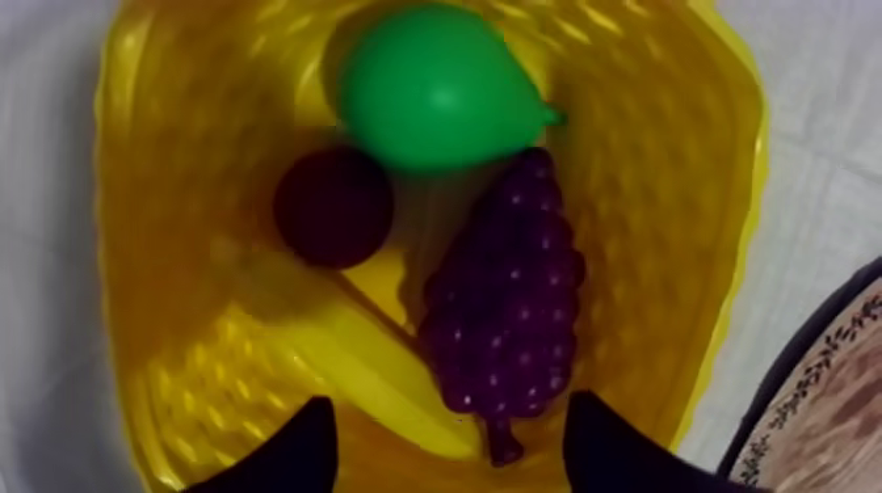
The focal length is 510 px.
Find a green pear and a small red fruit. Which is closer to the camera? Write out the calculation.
Green pear: pixel (433, 87), depth ≈ 16.9 cm
Small red fruit: pixel (332, 205), depth ≈ 21.1 cm
Depths: 16.9 < 21.1
Closer to the camera: green pear
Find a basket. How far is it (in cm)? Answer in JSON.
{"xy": [184, 157], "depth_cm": 16.6}
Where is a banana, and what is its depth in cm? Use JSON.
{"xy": [356, 363], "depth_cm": 21.8}
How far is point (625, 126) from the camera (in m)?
0.164
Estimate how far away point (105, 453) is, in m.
0.287
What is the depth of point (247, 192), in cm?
20.8
